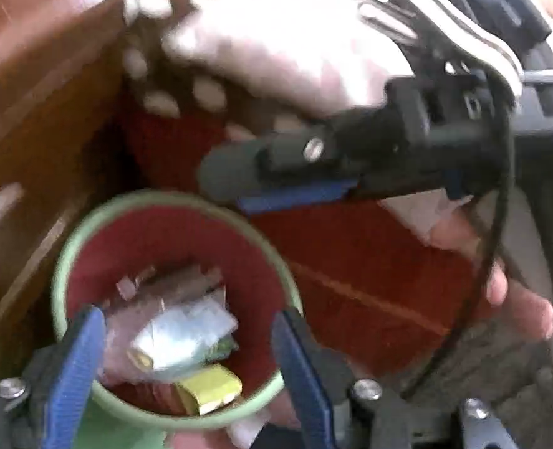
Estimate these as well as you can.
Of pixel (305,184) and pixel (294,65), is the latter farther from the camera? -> Yep
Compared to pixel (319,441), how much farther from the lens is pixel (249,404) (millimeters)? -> 226
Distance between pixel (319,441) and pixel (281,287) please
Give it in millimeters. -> 328
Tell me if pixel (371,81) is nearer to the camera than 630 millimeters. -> Yep
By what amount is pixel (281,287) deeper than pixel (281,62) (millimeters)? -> 153
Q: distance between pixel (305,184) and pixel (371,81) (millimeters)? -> 173
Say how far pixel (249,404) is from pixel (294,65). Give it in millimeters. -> 275
